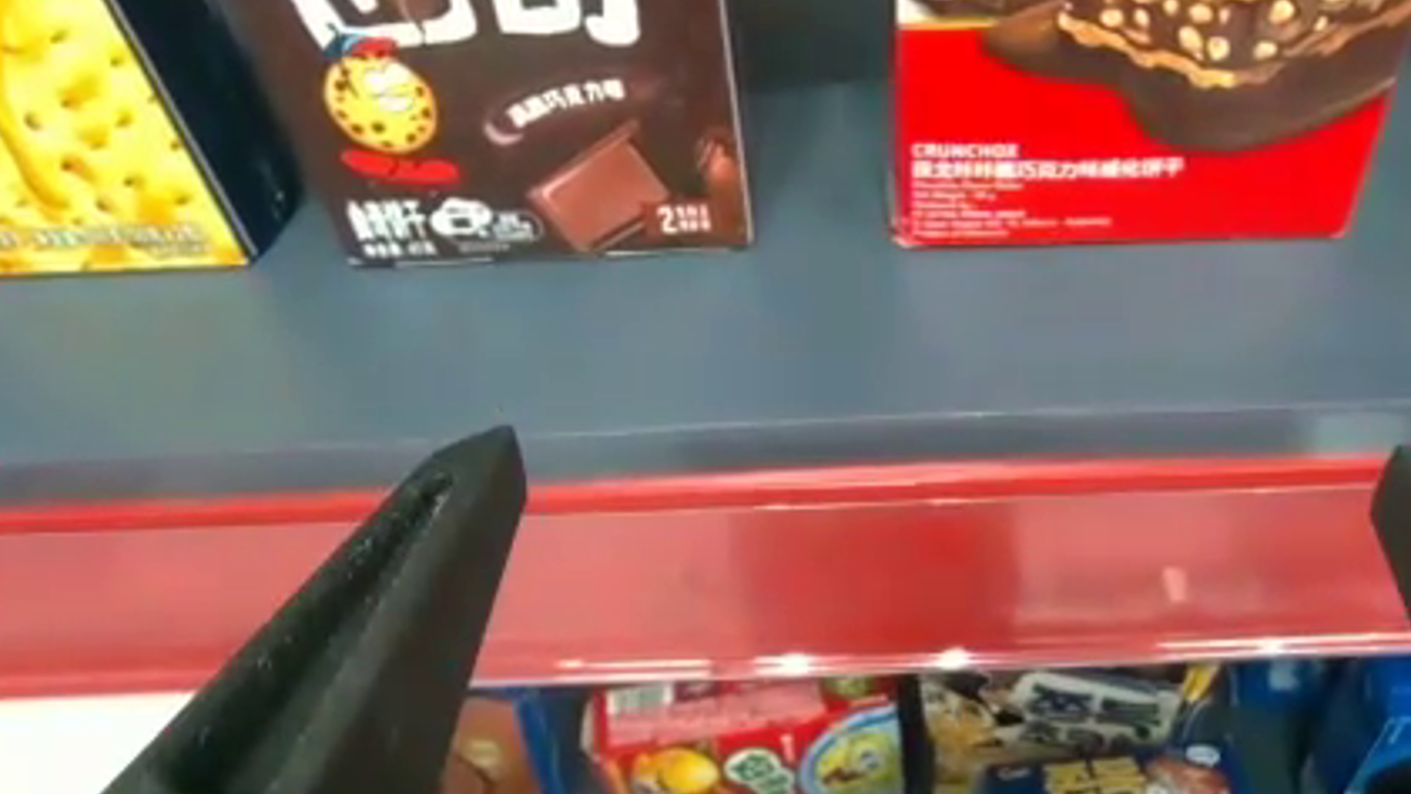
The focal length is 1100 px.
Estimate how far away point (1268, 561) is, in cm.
21.4
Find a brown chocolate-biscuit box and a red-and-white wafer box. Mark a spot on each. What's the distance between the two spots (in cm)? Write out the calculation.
Brown chocolate-biscuit box: pixel (497, 75), depth ≈ 21.8 cm
Red-and-white wafer box: pixel (1164, 75), depth ≈ 21.3 cm
Difference in the image plane ≈ 13.2 cm
Depth difference = 21.8 − 21.3 = 0.5 cm
Distance = √(difference in the image plane² + depth difference²) = √(13.2² + 0.5²) = 13.2 cm
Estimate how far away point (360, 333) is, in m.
0.241
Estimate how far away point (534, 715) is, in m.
0.562
